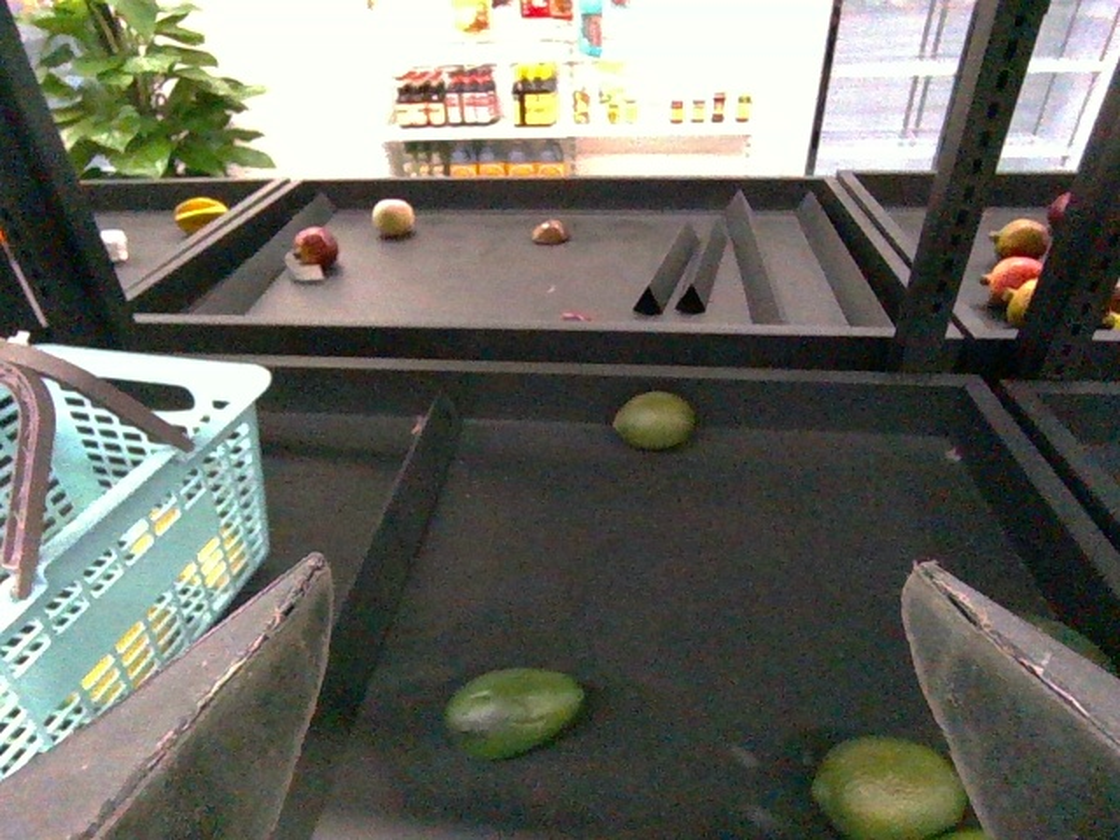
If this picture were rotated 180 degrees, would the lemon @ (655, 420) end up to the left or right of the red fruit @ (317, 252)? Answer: left
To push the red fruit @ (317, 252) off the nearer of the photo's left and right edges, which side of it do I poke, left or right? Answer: right
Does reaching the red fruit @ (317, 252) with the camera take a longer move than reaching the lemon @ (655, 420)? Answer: yes
